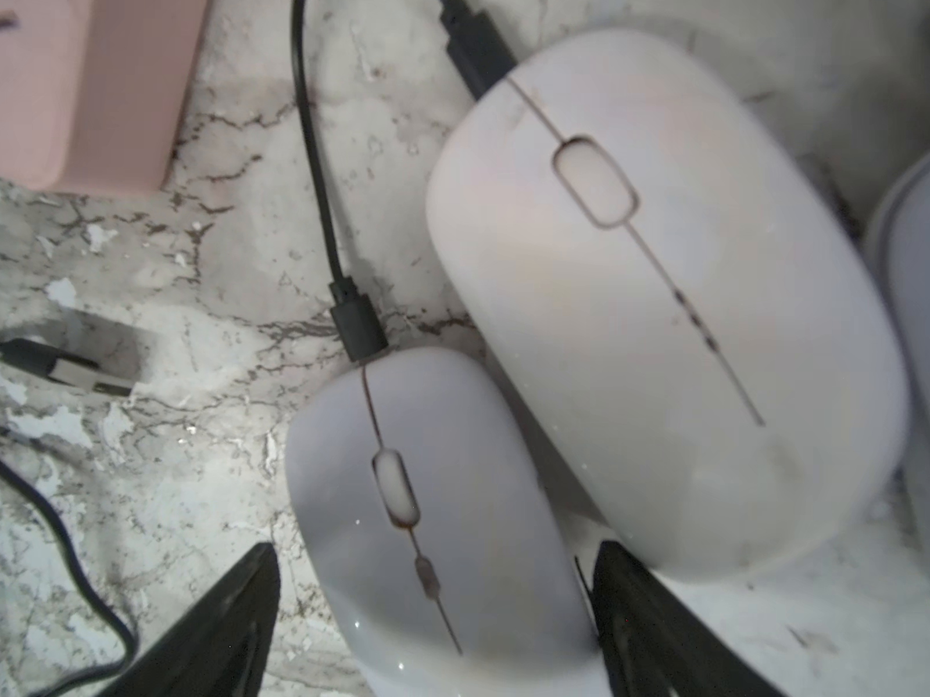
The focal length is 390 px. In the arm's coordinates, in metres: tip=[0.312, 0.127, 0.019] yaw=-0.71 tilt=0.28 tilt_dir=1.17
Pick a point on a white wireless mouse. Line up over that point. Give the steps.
White wireless mouse: pixel (653, 265)
Going straight down, the gripper lands at: (427, 568)
Offset right in the picture ~ 0.038 m
Offset up in the picture ~ 0.068 m
Picture right, in the arm's axes = (cos(yaw), sin(yaw)) = (cos(-0.71), sin(-0.71)) = (0.758, -0.652)
Picture up, in the arm's axes = (-sin(yaw), cos(yaw)) = (0.652, 0.758)
Move = offset right * picture right + offset up * picture up = 0.038 * (0.758, -0.652) + 0.068 * (0.652, 0.758) = (0.073, 0.027) m
Goal = tip + move = (0.312, 0.127) + (0.073, 0.027) = (0.385, 0.154) m
Length of the move = sqrt(0.073**2 + 0.027**2) = 0.078 m
Already lined up (within 0.02 m)? 0.078 >= 0.02, so no
